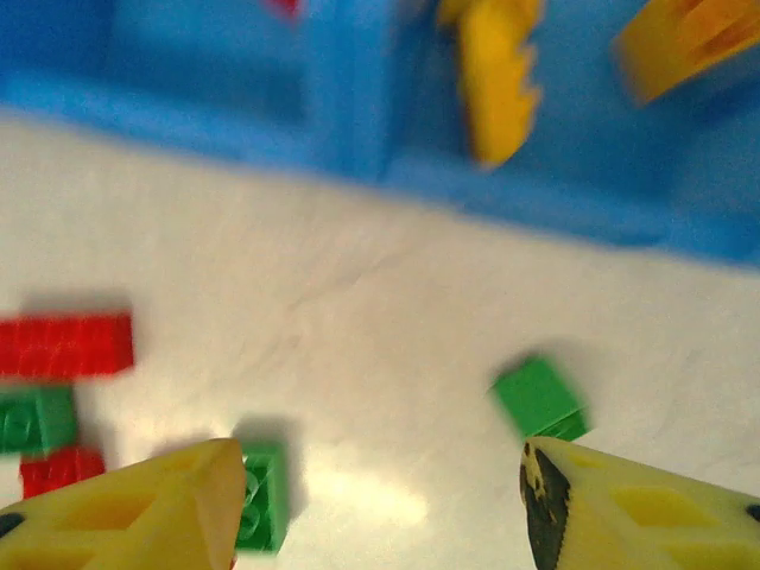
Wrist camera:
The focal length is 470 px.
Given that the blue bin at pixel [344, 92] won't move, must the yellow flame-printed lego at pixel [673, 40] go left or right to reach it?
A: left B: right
A: left
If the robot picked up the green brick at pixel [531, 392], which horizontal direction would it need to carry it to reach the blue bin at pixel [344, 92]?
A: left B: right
A: left
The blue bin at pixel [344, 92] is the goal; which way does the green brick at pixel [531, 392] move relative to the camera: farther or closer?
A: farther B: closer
B: closer
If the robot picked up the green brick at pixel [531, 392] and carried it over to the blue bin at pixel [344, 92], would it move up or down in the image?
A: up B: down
A: up
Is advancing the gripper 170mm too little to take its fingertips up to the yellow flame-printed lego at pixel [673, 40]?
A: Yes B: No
B: No
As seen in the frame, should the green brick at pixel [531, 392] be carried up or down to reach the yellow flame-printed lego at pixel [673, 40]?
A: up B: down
A: up
